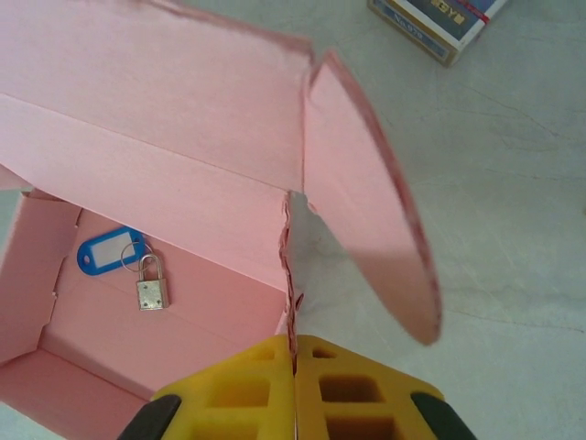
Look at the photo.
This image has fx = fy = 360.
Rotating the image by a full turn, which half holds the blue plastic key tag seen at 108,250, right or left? left
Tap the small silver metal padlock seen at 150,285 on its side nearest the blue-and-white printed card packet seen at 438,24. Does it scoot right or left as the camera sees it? left
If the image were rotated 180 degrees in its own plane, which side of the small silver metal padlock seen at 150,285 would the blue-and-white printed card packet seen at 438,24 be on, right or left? left
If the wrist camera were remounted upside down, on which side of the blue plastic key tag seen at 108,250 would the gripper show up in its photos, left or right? left
